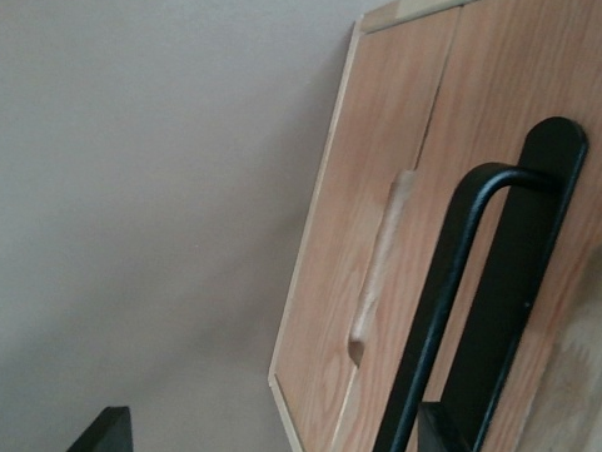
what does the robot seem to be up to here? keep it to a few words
opening a wooden cabinet

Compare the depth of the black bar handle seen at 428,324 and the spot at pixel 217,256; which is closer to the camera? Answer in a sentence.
Between the black bar handle seen at 428,324 and the spot at pixel 217,256, the one that comes first in depth is the black bar handle seen at 428,324.

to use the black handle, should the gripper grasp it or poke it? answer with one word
grasp

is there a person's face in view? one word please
no

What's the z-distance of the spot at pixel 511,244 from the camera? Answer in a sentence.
From the look of it, the spot at pixel 511,244 is 18.0 cm from the camera.

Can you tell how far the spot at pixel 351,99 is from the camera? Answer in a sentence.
The range from the camera to the spot at pixel 351,99 is 36.2 cm.

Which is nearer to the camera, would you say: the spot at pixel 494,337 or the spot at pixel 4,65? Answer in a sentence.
From the camera's viewpoint, the closer of the spot at pixel 494,337 and the spot at pixel 4,65 is the spot at pixel 494,337.

